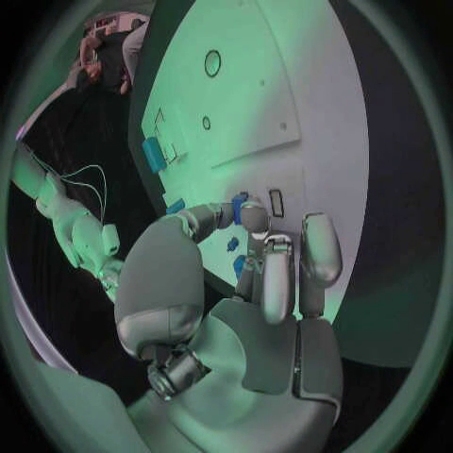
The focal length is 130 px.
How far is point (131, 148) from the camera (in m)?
0.436
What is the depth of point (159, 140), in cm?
21.4
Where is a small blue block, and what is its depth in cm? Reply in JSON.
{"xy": [151, 148], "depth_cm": 21.4}
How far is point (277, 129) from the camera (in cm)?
8.3
